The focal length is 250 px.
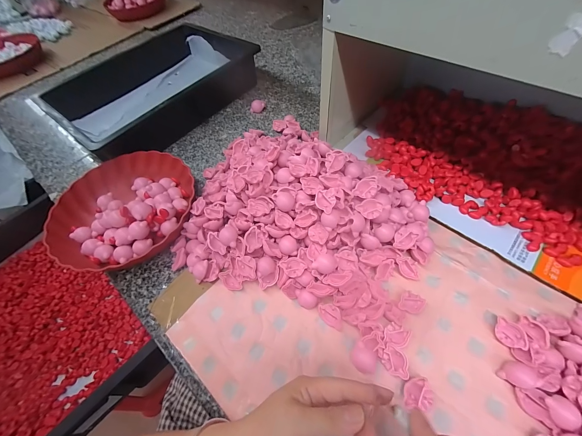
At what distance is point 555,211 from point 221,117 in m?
0.649

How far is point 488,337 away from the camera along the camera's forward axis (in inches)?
12.01

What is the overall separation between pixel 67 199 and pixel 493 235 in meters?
0.699

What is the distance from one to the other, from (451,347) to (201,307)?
0.333m

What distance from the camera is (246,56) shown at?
59.5 cm

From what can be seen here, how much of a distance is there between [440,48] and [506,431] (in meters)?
0.411

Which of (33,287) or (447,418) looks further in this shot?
(33,287)

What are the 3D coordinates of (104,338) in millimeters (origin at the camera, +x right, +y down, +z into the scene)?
(-431, 278, 566)

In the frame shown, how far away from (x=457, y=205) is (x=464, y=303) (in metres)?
0.151

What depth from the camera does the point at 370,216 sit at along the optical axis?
0.337 meters

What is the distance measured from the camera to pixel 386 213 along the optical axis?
0.351 m

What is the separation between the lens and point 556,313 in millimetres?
311

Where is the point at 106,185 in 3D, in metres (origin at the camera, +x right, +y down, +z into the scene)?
(-0.359, -0.064, 0.478)

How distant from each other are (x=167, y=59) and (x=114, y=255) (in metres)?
0.597

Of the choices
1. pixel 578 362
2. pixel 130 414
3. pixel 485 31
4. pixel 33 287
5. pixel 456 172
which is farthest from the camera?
pixel 130 414

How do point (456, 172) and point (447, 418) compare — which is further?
point (456, 172)

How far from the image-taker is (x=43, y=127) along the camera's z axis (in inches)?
24.99

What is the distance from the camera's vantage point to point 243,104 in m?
0.621

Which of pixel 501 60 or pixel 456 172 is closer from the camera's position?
pixel 501 60

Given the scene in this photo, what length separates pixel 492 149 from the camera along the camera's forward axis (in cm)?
42.1

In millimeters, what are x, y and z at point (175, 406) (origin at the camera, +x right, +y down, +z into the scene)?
(-194, 318, 414)

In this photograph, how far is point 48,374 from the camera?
53.7 cm

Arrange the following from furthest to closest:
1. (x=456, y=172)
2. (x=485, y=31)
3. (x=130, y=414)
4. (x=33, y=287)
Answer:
(x=130, y=414) > (x=33, y=287) > (x=456, y=172) > (x=485, y=31)
